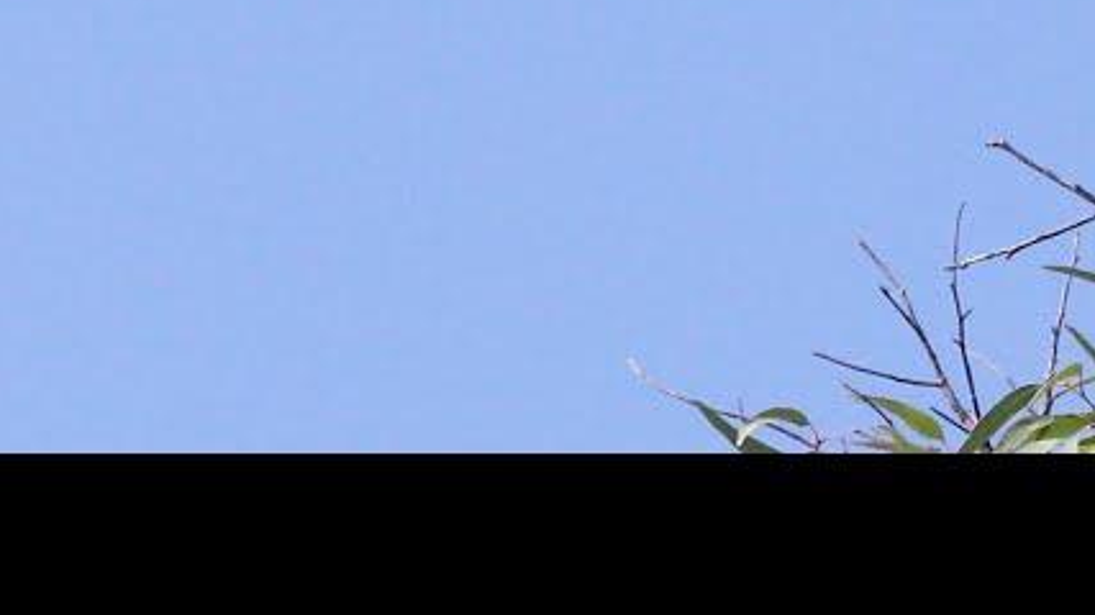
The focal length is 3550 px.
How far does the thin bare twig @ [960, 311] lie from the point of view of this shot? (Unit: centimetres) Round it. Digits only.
255
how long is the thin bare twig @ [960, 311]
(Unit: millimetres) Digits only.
152
